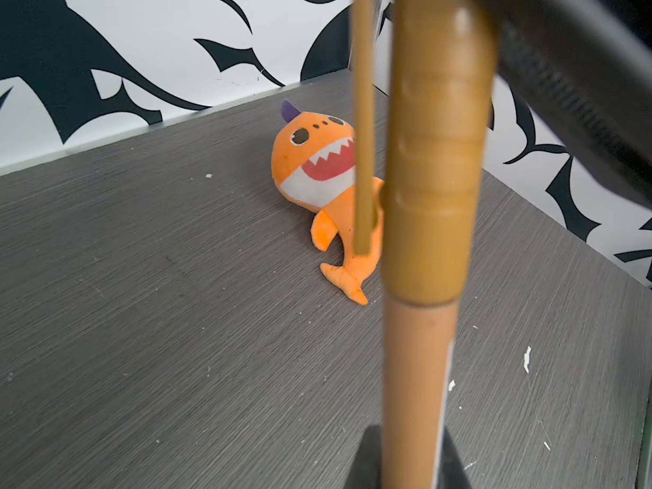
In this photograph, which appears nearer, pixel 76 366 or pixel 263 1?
pixel 76 366

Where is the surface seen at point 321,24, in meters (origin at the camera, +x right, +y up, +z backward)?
(-0.002, 0.383, -0.676)

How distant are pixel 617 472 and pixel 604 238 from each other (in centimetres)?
40.0

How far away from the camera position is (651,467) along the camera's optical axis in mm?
320

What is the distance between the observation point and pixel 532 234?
0.52m

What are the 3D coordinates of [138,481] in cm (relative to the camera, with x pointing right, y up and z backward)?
(-13.4, -16.6, -30.2)

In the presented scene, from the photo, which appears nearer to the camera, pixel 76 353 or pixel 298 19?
pixel 76 353

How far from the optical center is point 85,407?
0.33 metres

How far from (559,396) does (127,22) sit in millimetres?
662

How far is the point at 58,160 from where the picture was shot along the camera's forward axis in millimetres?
490

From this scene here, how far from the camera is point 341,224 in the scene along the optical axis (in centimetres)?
43.3

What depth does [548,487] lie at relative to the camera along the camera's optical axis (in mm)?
309

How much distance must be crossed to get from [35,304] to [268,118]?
1.211 feet

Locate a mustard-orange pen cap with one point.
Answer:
(433, 162)

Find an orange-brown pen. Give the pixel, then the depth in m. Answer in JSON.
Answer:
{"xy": [418, 381], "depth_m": 0.055}

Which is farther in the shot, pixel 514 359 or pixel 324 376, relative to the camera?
pixel 514 359

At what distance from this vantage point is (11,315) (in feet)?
1.22

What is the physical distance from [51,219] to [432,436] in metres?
0.48

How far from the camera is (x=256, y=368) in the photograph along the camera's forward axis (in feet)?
1.18
